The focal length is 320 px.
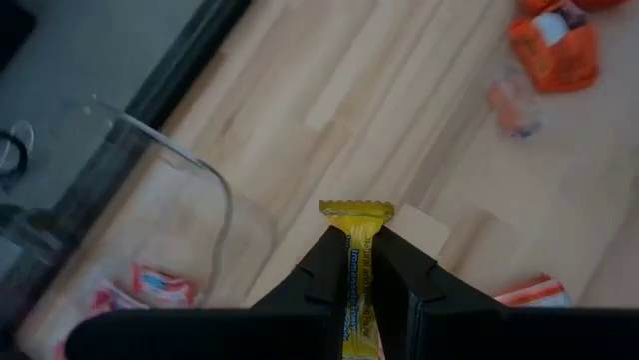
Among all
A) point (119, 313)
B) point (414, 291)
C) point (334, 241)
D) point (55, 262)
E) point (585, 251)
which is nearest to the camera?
point (119, 313)

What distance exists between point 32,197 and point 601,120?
0.533 m

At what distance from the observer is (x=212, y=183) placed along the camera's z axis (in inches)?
12.08

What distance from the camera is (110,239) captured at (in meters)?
0.316

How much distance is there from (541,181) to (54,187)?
45.3 centimetres

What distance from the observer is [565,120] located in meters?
0.252

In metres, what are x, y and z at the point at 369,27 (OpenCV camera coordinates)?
(0.047, -0.151, 0.313)

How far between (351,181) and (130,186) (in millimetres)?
226

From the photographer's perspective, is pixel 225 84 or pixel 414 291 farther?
pixel 225 84

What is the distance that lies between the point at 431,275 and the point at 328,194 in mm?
212

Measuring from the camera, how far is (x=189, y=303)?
0.279 metres

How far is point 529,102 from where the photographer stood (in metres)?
0.261

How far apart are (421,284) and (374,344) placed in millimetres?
37

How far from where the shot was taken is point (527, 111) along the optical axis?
259 mm

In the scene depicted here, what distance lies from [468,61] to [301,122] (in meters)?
0.158

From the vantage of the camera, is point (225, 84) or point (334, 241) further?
point (225, 84)

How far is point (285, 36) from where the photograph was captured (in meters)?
0.333

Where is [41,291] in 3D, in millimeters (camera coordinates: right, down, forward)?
(-274, 106, 313)

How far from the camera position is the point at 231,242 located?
0.942 ft

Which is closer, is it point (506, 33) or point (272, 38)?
point (506, 33)

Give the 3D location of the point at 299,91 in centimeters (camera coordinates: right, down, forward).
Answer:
(-2.2, -8.8, 31.2)

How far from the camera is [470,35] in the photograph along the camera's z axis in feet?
0.944

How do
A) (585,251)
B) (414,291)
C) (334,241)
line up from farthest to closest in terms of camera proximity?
(585,251) → (334,241) → (414,291)
